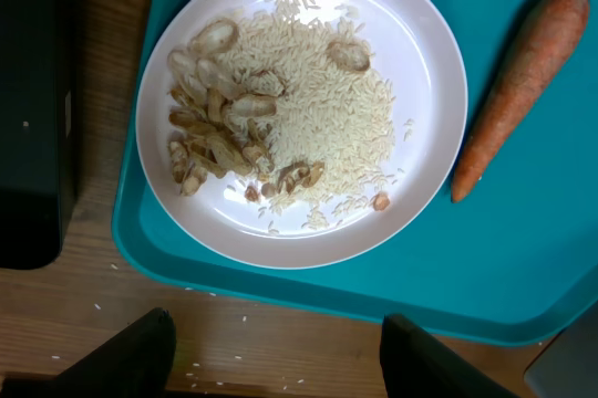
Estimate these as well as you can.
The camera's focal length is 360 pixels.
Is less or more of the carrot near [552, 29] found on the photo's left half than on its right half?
Less.

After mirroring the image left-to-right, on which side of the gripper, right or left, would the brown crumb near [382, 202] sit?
Left.

